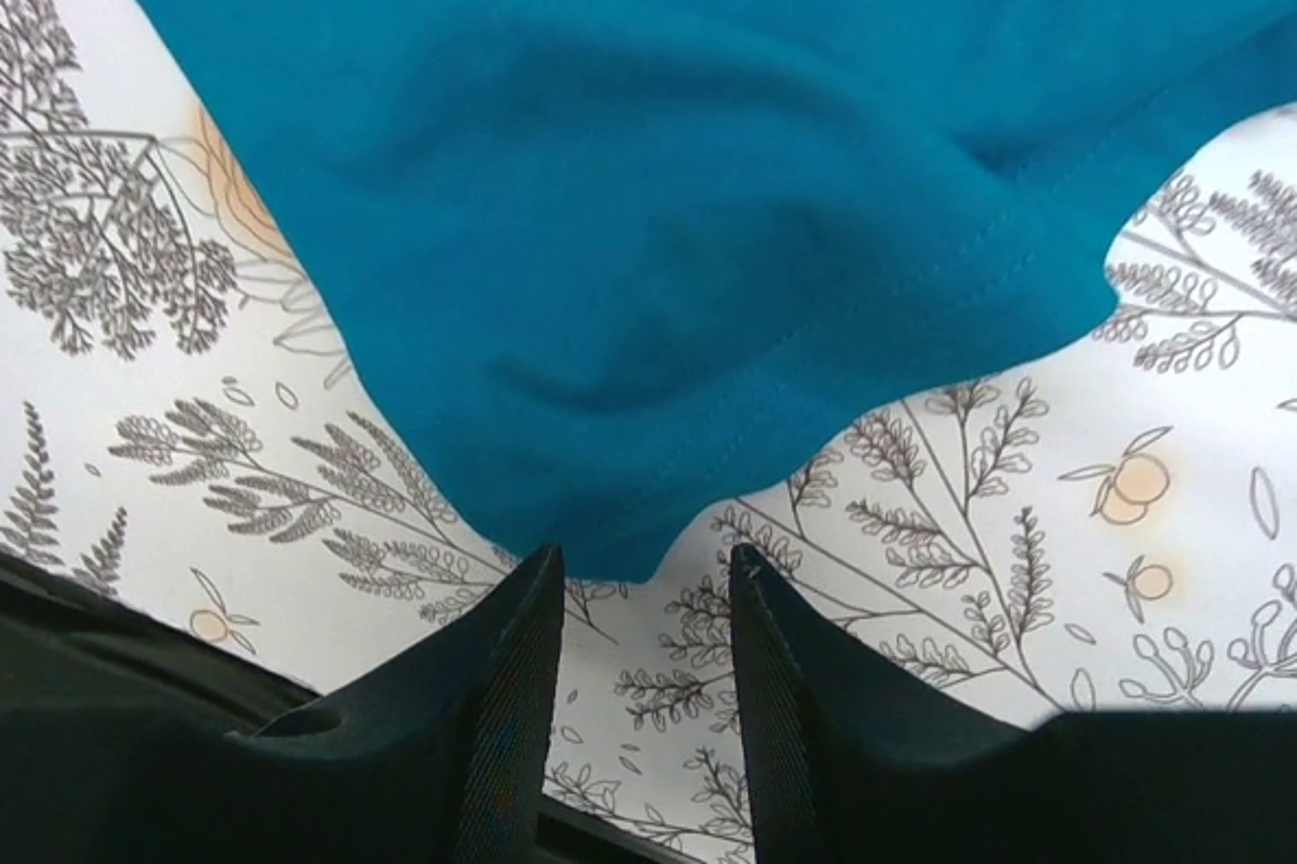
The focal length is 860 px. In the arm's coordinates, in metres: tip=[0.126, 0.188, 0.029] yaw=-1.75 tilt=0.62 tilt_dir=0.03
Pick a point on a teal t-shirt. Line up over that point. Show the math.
Teal t-shirt: at (639, 197)
Going straight down, the gripper lands at: (657, 533)
Error right in the image ≈ -0.003 m
Error up in the image ≈ 0.060 m
Image right, in the arm's axes = (cos(yaw), sin(yaw)) = (cos(-1.75), sin(-1.75)) = (-0.178, -0.984)
Image up, in the arm's axes = (-sin(yaw), cos(yaw)) = (0.984, -0.178)
Move = error right × image right + error up × image up = -0.003 × (-0.178, -0.984) + 0.060 × (0.984, -0.178) = (0.060, -0.008) m
Goal = tip + move = (0.126, 0.188) + (0.060, -0.008) = (0.186, 0.180) m
Distance to move = √(0.060² + (-0.008)²) = 0.061 m
Lined up already (within 0.02 m)? 0.061 ≥ 0.02, so no
